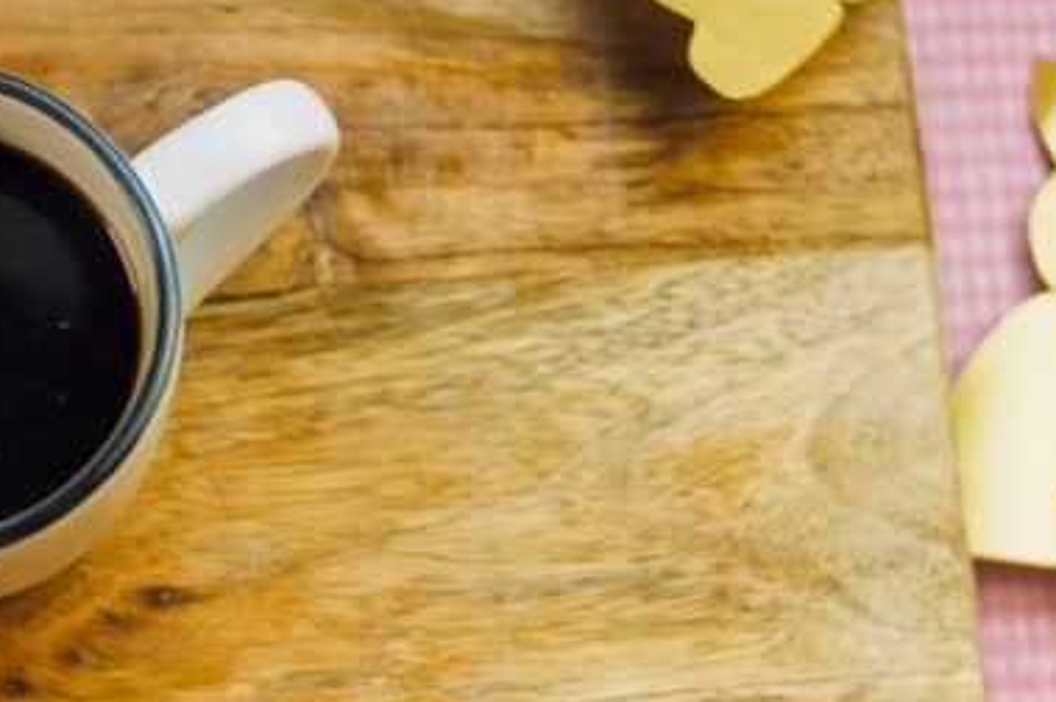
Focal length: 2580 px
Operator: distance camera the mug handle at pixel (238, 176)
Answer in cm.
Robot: 42.8 cm
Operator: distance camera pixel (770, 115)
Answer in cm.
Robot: 51.0 cm
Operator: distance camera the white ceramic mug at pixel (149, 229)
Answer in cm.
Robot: 41.4 cm
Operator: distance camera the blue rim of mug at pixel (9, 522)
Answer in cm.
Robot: 40.8 cm
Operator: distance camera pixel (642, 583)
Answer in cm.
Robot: 49.5 cm
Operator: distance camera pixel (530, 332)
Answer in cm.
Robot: 50.0 cm
